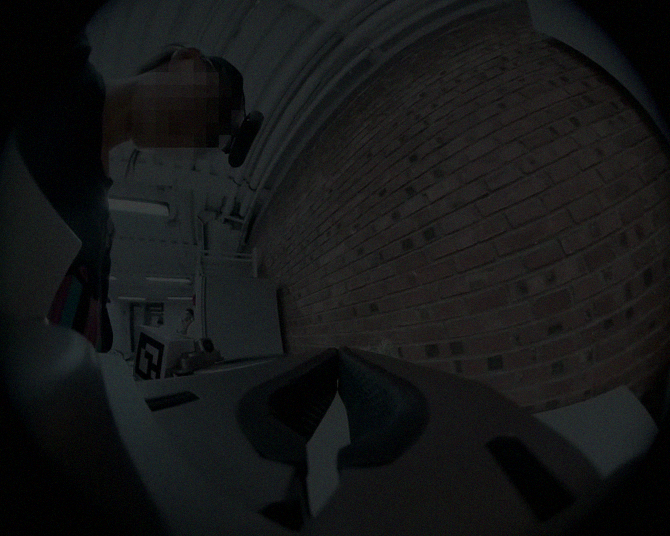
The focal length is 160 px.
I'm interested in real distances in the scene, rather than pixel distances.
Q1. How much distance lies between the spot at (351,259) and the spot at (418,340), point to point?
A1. 43.6 cm

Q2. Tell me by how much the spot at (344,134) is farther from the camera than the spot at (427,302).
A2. 39.7 cm

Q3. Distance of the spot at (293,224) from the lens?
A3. 123.7 cm

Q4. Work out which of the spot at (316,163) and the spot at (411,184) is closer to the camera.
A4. the spot at (411,184)

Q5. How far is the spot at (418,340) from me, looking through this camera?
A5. 46.5 cm

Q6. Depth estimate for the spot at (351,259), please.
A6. 72.9 cm

